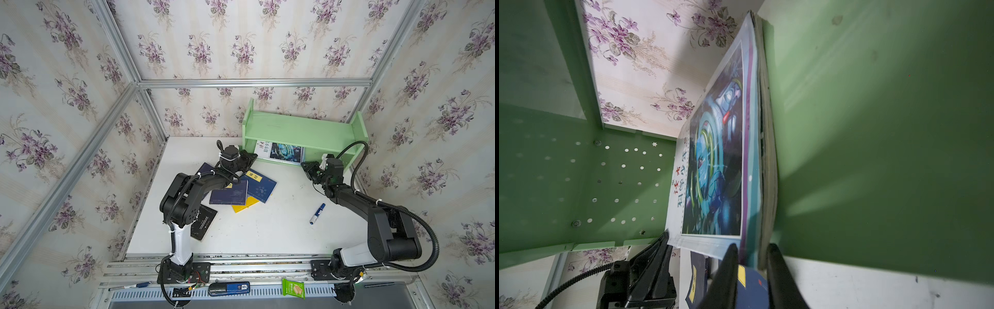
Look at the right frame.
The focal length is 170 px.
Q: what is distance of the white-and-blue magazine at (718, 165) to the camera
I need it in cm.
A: 16.1
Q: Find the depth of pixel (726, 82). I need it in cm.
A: 17.2
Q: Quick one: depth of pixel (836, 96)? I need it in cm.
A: 7.9
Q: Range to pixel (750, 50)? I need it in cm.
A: 13.7
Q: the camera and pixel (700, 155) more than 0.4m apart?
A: Nope
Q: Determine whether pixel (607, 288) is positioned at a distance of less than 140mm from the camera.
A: Nope
